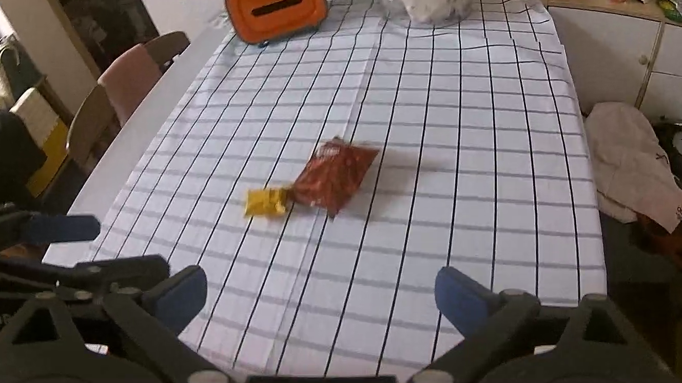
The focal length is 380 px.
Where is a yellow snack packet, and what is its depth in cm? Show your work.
Position in the image: (266, 202)
Opposite edges: (245, 205), (292, 200)
Size in pixels = sqrt((292 - 245)**2 + (205 - 200)**2) = 47 px
Actual size ~ 5.9 cm
Depth = focal length * actual size / size in pixels = 380 * 5.9 / 47 = 47.7 cm
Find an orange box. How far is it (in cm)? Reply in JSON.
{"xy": [274, 4], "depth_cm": 65.9}
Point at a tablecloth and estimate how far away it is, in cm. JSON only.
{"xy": [459, 119], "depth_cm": 48.5}
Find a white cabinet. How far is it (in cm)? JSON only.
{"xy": [639, 58], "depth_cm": 59.8}
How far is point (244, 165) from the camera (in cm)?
52.7
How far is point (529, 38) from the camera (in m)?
0.561
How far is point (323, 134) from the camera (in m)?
0.527
